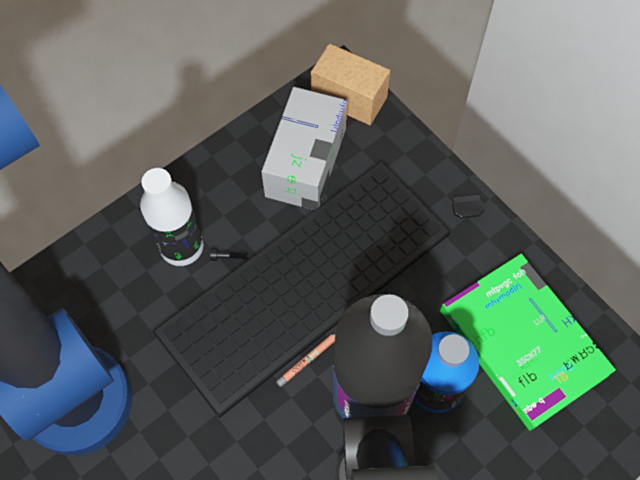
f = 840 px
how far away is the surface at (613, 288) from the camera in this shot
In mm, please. 1689 millimetres.
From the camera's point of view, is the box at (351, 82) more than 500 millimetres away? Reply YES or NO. YES.
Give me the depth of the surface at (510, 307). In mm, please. 985 millimetres.
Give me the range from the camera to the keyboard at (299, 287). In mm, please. 1004 millimetres.
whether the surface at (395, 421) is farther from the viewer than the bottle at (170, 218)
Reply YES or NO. NO.
